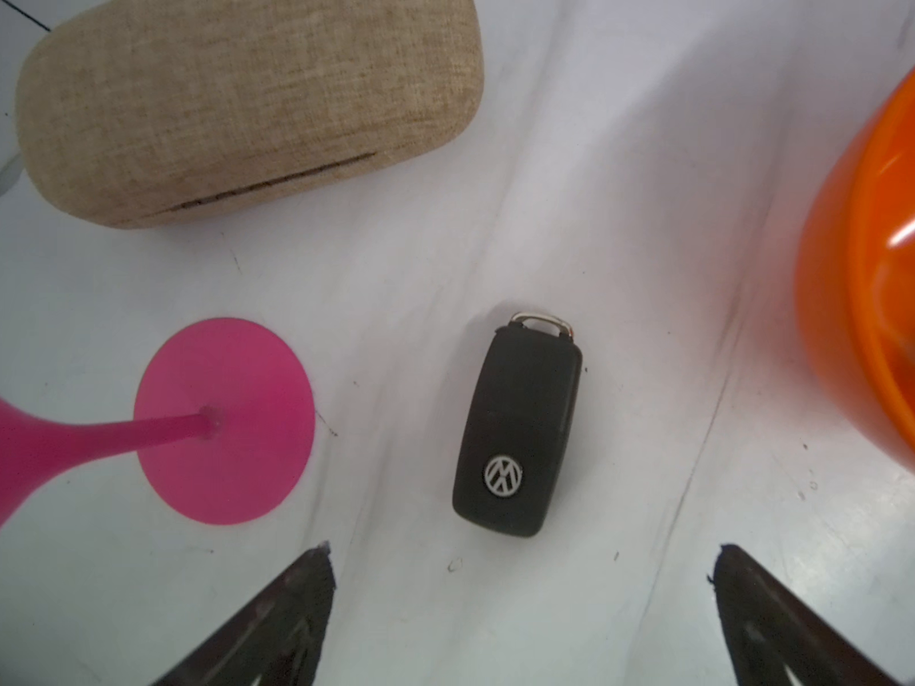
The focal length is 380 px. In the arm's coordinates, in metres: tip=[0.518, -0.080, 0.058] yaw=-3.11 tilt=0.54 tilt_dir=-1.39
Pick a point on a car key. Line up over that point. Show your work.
Car key: pixel (518, 427)
Where the gripper would land: (519, 519)
Gap right in the image ≈ 0.000 m
Gap up in the image ≈ 0.027 m
Image right, in the arm's axes = (cos(yaw), sin(yaw)) = (cos(-3.11), sin(-3.11)) = (-1.000, -0.032)
Image up, in the arm's axes = (-sin(yaw), cos(yaw)) = (0.032, -1.000)
Move = gap right * image right + gap up * image up = 0.000 * (-1.000, -0.032) + 0.027 * (0.032, -1.000) = (0.001, -0.027) m
Target = tip + move = (0.518, -0.080) + (0.001, -0.027) = (0.519, -0.107) m
Length of the move = sqrt(0.001^2 + (-0.027)^2) = 0.027 m
Already lined up (within 0.02 m)? 0.027 >= 0.02, so no
